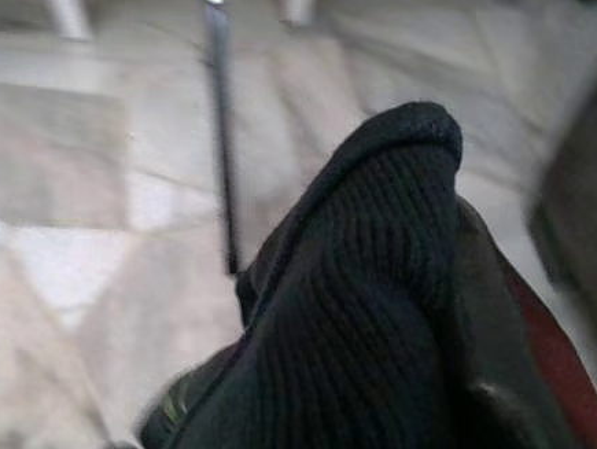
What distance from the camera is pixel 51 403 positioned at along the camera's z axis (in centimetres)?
67.3

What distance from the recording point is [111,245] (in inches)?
30.87

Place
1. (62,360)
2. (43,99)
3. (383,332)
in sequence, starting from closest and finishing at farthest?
(383,332) < (62,360) < (43,99)

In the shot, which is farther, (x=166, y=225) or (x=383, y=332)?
(x=166, y=225)

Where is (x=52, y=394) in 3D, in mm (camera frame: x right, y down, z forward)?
(-298, 207, 678)

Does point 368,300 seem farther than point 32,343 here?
No

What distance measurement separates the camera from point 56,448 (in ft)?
2.128

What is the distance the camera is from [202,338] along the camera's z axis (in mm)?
728

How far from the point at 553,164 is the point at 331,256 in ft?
2.576

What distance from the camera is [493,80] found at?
3.233 feet

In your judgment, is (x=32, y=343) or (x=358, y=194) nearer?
(x=358, y=194)

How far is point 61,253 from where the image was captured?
0.774 m

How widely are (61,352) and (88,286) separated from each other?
0.307ft

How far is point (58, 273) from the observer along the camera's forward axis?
2.490 feet

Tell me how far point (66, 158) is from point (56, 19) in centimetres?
28.3

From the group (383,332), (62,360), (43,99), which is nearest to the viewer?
(383,332)

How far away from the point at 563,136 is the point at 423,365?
30.75 inches

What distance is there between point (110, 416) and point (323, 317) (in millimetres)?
691

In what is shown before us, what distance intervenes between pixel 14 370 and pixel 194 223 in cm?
29.7

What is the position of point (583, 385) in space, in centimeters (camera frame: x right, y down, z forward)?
(3.3, 1.9, 6.4)

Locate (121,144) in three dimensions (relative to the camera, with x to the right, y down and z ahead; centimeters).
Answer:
(-27.0, -12.2, 85.8)

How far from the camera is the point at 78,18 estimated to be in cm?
90.0

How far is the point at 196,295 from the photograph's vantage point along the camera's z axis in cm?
75.7
